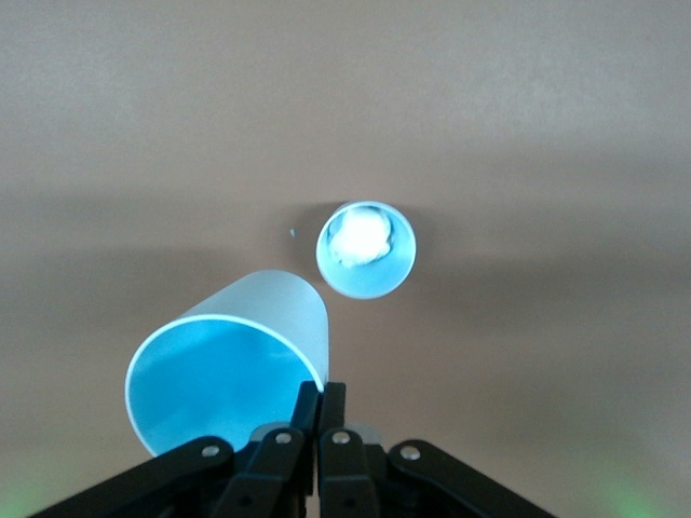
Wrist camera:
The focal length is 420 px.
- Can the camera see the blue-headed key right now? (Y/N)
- N
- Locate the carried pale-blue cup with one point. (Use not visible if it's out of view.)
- 232,363
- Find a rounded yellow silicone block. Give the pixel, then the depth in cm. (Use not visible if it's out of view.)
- not visible
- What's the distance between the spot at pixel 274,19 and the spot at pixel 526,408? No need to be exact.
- About 47 cm, straight-line.
